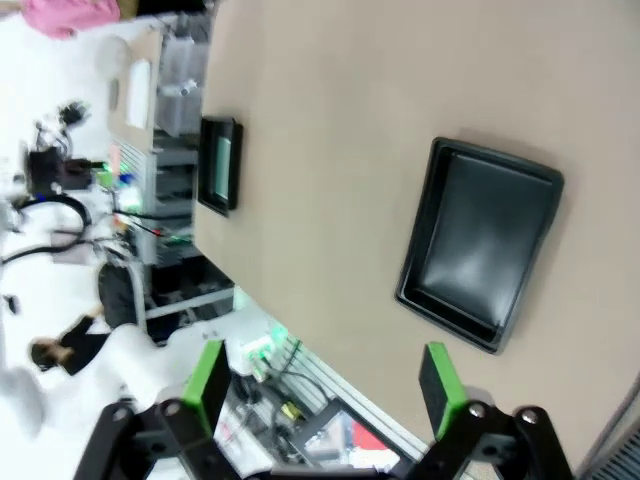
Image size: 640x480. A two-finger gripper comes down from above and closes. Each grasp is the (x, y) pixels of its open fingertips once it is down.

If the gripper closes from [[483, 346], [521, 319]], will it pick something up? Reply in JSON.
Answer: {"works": false, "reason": "slips"}

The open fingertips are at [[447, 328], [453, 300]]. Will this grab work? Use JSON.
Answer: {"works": true}

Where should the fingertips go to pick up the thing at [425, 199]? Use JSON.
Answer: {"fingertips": [[518, 259], [546, 272]]}

